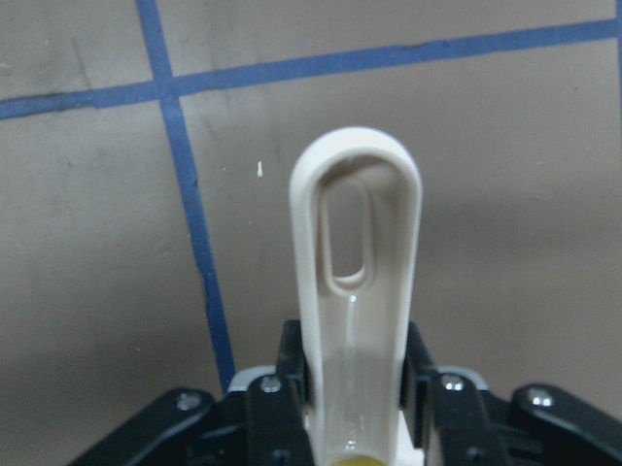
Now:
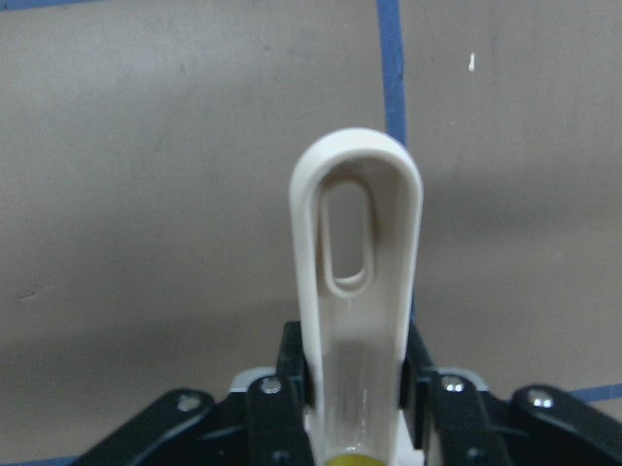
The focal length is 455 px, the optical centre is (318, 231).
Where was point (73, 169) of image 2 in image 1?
out of view
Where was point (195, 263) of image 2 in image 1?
[24, 357]
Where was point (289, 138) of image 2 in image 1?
[100, 243]
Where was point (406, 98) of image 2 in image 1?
[205, 204]
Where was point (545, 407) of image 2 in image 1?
on the gripper
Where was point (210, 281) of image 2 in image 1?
[39, 372]
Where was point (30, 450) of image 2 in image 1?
out of view
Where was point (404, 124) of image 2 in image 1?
[206, 227]
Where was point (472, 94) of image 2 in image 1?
[267, 198]
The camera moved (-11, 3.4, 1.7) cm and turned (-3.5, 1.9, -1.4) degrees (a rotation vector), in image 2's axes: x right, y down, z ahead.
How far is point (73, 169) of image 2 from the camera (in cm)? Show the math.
Same point in image 1: out of view, so can't triangulate
Depth ≈ 21.8 cm
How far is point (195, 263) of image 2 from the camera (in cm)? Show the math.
Same point in image 1: (24, 357)
Lens distortion: small
With the camera's turn undone = (24, 357) rotated by (3.5, -1.9, 1.4) degrees = (4, 323)
Disparity in x = 4 - 195 = -191 px
Pixels from centre = 4 - 318 = -314 px
Depth = (focal length × move right - pixels from centre × move ahead) / disparity = (455 × (-11) - (-314) × 1.7) / (-191) = (-5005 - (-533.8)) / (-191) = -4471.2 / (-191) = 23.4 cm
